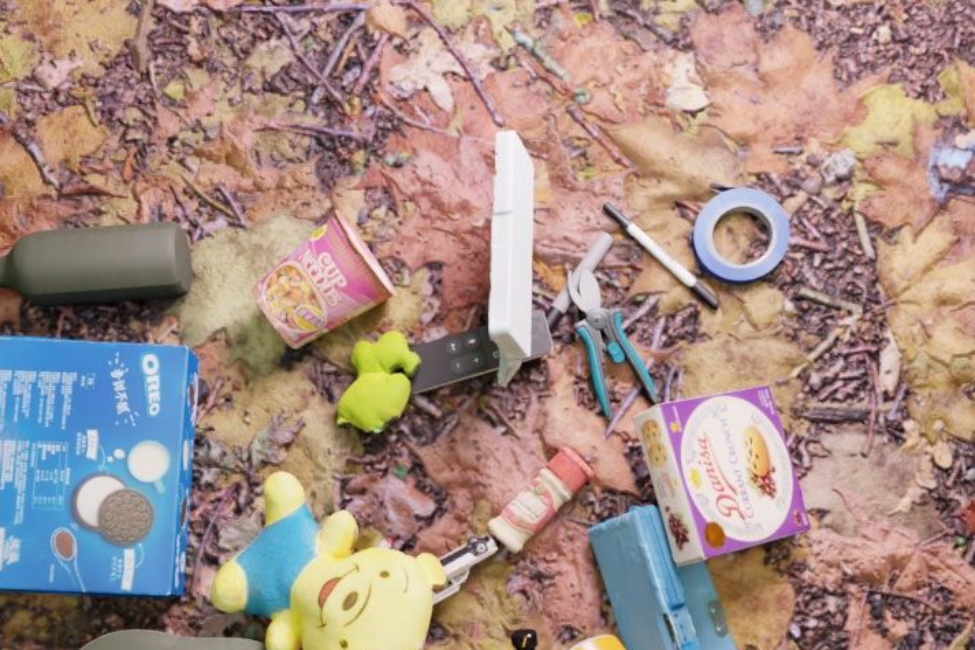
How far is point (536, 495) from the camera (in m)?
1.158
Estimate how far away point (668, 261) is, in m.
1.214
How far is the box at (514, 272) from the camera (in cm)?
113.8
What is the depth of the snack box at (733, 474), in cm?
114.9
